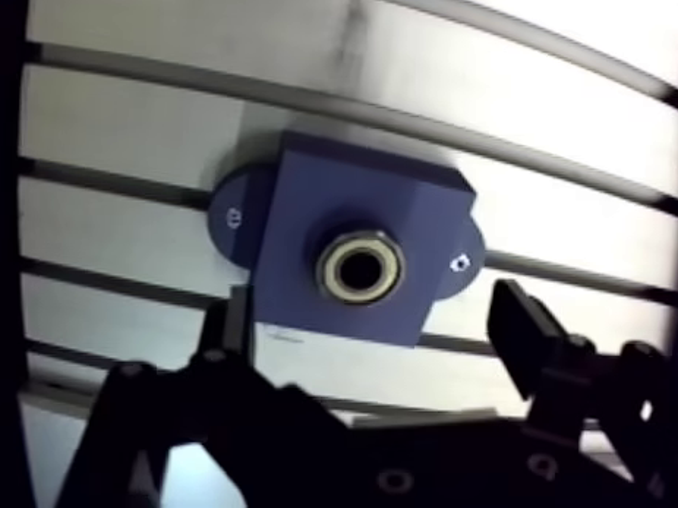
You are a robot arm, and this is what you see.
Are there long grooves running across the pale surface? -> Yes, there are several.
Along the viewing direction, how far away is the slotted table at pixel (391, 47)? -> 19.9 cm
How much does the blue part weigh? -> The photo can't show how much the blue part weighs.
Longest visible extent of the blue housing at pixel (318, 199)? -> 11.8 cm
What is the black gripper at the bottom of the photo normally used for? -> Grasping and holding objects.
